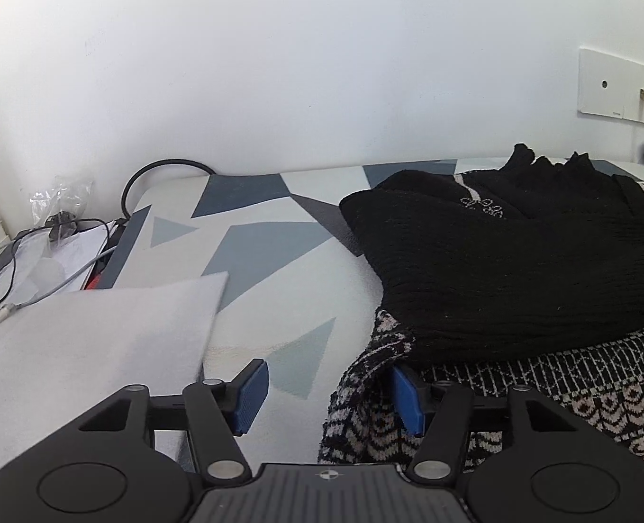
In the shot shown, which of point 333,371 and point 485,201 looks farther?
point 485,201

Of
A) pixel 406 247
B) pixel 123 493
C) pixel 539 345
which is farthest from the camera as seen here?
pixel 406 247

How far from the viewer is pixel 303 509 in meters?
0.048

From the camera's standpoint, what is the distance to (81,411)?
17.0 cm

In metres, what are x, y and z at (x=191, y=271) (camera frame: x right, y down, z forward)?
(-0.106, 0.007, 0.276)

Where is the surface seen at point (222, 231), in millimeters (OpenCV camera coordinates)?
(-92, -28, 320)

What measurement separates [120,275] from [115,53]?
268 mm

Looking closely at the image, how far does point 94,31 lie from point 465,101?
0.451 meters

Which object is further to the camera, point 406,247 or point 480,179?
point 480,179

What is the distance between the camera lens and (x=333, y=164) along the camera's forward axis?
1.321 feet

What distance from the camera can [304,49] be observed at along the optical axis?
0.328m

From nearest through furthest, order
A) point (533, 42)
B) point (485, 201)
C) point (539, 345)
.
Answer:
point (539, 345) → point (485, 201) → point (533, 42)

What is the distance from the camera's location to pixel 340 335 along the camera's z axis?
0.646 feet

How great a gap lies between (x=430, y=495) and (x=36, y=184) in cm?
58.8

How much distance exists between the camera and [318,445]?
5.66 inches

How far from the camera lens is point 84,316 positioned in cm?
24.6

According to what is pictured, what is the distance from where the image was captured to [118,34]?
0.300 metres

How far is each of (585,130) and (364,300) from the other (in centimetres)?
39.8

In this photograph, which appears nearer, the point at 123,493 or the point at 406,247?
the point at 123,493

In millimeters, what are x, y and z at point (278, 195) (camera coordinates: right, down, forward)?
(-44, -67, 356)

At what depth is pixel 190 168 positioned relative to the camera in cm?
40.3

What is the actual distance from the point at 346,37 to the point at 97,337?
0.363 m

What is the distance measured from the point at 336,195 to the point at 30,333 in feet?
1.066
